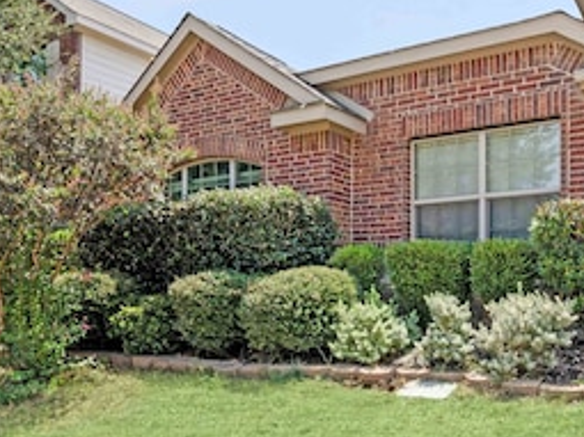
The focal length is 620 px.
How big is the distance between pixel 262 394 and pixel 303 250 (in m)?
2.60

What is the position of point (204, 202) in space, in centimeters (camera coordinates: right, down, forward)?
(-103, -22, 880)

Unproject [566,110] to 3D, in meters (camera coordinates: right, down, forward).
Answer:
(3.32, -1.32, 6.97)

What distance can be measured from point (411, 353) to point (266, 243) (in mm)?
2614

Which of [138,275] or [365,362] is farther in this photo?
[138,275]

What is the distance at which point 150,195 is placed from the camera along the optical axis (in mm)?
7646

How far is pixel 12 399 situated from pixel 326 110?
4.77 m

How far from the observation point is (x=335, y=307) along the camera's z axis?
683 cm

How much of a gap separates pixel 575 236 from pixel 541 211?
0.48 m

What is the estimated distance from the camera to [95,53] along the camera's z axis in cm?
1614

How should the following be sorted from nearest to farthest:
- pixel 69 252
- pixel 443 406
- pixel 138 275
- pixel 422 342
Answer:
pixel 443 406 < pixel 422 342 < pixel 69 252 < pixel 138 275

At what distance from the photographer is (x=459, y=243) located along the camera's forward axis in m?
7.27

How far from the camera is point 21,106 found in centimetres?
682

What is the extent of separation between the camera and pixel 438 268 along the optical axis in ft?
23.3

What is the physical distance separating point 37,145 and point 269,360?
3.13m

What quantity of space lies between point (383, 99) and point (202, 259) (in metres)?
3.29

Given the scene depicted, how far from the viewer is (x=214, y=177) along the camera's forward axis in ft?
35.4

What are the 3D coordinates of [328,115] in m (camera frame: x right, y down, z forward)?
(0.57, -1.41, 8.63)

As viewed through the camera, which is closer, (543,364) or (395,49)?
(543,364)

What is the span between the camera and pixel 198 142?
10.7 meters

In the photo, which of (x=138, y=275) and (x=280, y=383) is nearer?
(x=280, y=383)

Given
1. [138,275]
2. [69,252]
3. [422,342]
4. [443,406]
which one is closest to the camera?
[443,406]

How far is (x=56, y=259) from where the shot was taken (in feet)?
24.5
